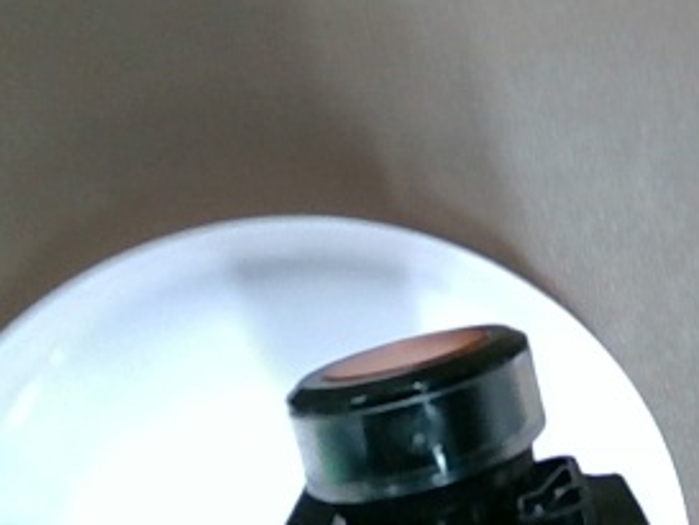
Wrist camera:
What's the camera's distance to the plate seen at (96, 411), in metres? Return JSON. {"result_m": 0.240}
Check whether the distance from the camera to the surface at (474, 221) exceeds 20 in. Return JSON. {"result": false}
